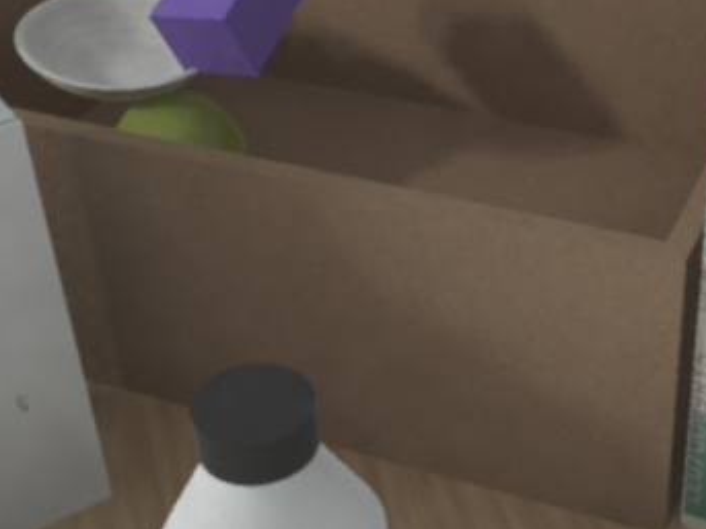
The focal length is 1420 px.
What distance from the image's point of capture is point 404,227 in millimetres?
469

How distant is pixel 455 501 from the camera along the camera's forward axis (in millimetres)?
518

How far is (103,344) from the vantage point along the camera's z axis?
575 millimetres

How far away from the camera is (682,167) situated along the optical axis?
0.686 metres

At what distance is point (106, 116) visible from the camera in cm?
76.7

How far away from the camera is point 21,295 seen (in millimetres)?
473

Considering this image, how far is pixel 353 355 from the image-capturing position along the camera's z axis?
515mm
